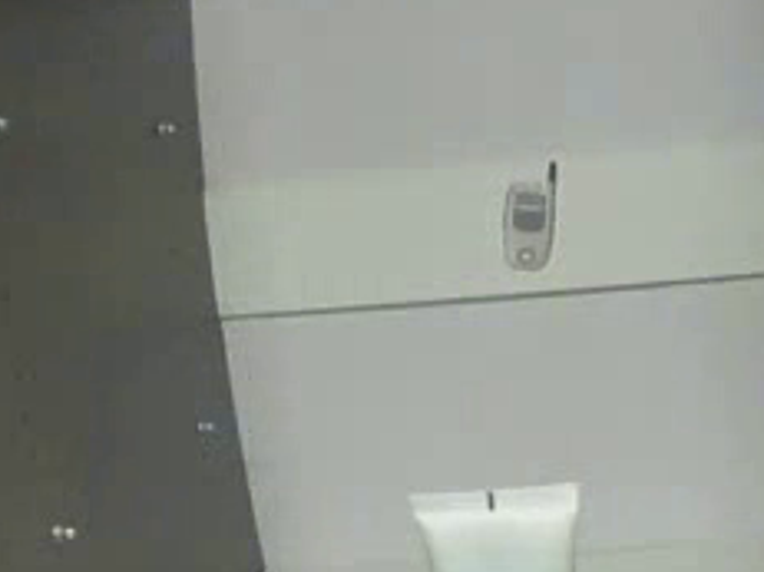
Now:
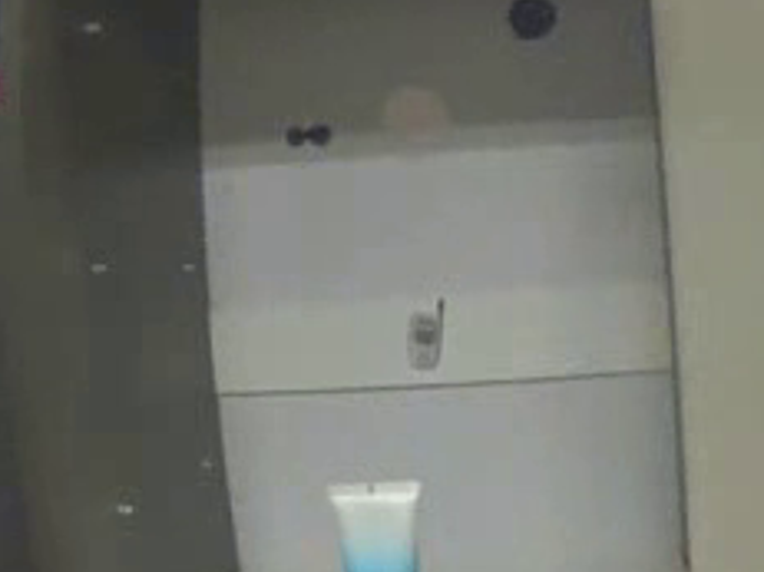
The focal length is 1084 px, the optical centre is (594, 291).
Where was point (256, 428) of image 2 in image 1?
[279, 365]
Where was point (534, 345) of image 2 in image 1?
[690, 230]
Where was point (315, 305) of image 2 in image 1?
[362, 180]
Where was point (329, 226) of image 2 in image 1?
[379, 64]
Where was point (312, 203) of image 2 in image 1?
[353, 31]
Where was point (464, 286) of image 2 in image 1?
[584, 145]
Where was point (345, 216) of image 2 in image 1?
[403, 49]
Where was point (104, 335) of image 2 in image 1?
[9, 236]
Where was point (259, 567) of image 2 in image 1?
out of view
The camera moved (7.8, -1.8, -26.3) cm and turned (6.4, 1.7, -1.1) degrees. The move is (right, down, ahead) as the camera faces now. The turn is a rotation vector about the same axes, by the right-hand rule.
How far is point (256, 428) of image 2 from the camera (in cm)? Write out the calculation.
In image 1: (279, 365)
Lens distortion: too large to triangulate
Depth ≈ 78.8 cm
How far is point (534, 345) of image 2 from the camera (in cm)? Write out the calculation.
In image 1: (690, 230)
Lens distortion: too large to triangulate
Depth ≈ 80.1 cm
